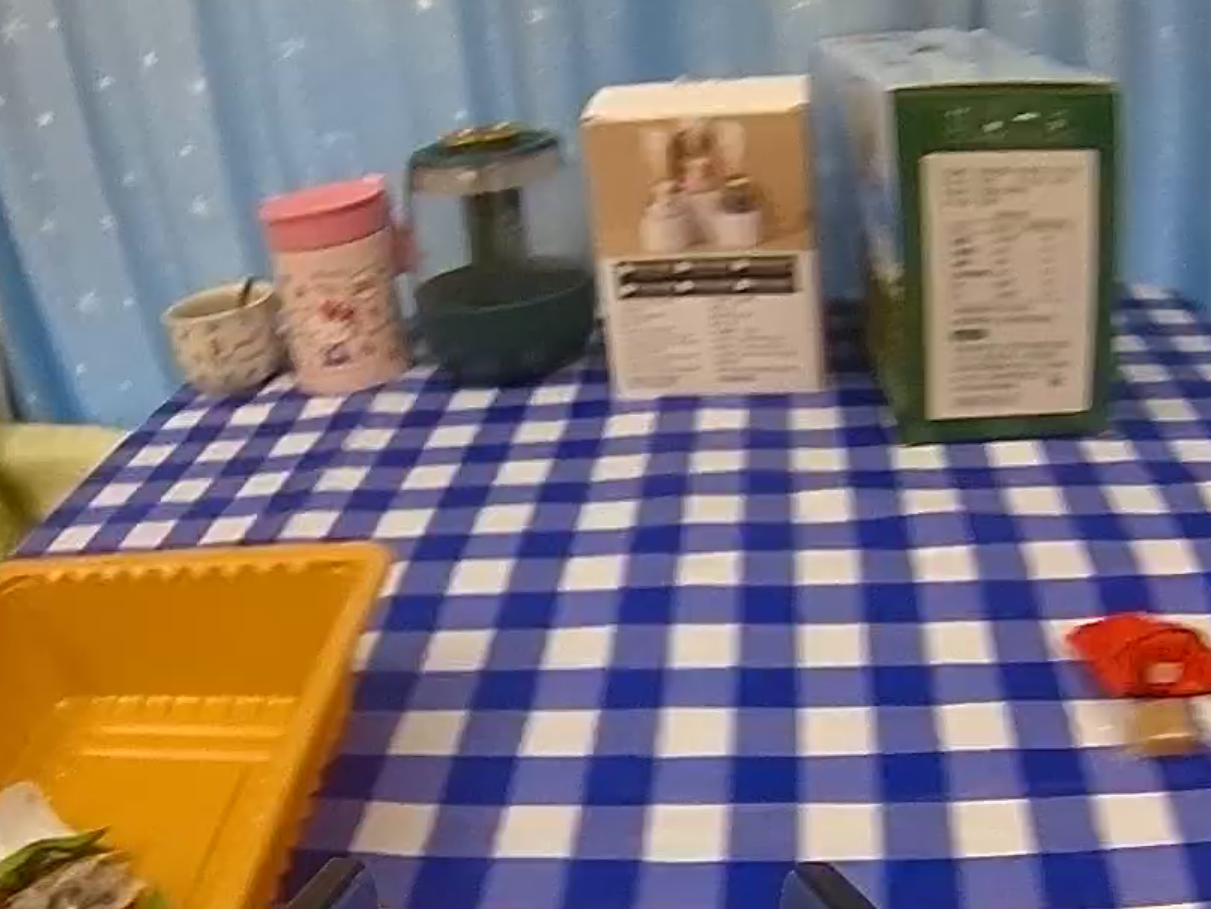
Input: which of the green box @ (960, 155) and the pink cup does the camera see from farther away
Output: the pink cup
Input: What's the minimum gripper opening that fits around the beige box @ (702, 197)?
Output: 13.2 cm
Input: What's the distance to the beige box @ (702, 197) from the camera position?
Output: 62.2 cm
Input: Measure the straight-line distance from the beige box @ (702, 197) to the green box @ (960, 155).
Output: 16.5 cm
